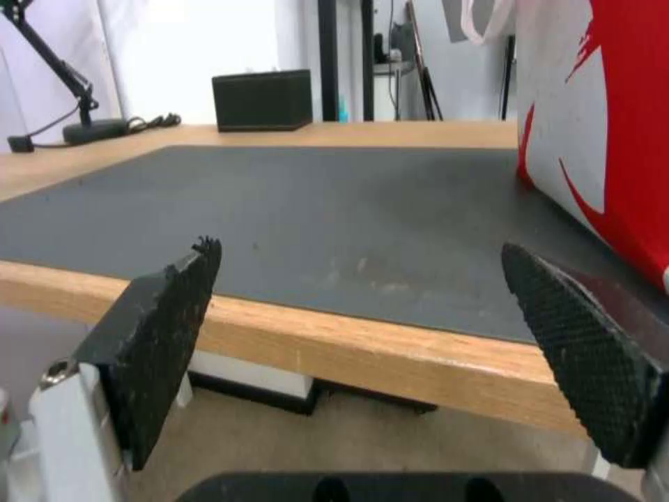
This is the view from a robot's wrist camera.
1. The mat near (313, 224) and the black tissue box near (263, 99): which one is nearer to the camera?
Between the black tissue box near (263, 99) and the mat near (313, 224), the nearer to the camera turns out to be the mat.
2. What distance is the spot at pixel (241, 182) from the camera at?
The spot at pixel (241, 182) sits 18.2 in from the camera.
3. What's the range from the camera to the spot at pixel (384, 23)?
The photo places the spot at pixel (384, 23) at a depth of 106.1 in.
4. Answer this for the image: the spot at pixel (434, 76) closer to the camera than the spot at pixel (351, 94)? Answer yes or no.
no
